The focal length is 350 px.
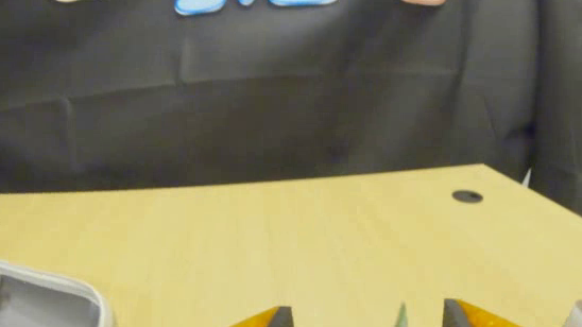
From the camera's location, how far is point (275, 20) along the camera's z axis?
801 millimetres

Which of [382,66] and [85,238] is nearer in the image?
[85,238]

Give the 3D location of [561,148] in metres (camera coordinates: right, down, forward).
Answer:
(0.801, -0.055, 0.783)

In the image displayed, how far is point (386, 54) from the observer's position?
0.842m

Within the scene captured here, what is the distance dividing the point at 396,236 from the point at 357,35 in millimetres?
625

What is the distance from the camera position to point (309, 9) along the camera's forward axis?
0.793m

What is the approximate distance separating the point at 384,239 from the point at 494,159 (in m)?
0.740

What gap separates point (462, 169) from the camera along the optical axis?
2.369 feet

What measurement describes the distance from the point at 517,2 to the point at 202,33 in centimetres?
92.5

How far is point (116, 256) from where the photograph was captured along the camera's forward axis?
41.9 centimetres

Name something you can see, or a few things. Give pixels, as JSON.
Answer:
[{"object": "open suitcase", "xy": [4, 325]}]

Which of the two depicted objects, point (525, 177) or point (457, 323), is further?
point (525, 177)

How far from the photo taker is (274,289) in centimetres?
35.7

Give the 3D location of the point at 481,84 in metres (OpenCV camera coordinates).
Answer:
(0.556, -0.275, 0.870)

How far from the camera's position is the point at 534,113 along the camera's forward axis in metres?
0.885

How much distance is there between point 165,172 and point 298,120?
0.398 meters

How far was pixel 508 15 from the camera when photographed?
2.551 ft

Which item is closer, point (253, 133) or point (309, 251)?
point (309, 251)
